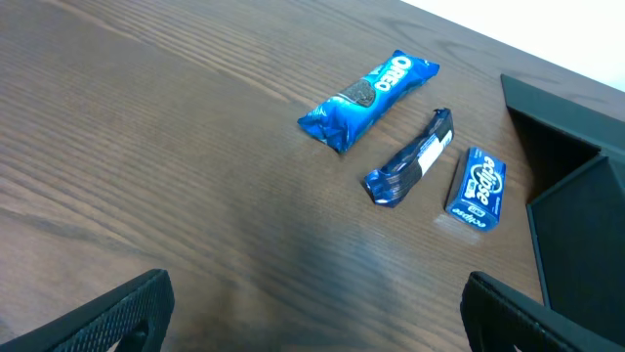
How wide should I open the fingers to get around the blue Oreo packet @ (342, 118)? 3.8 cm.
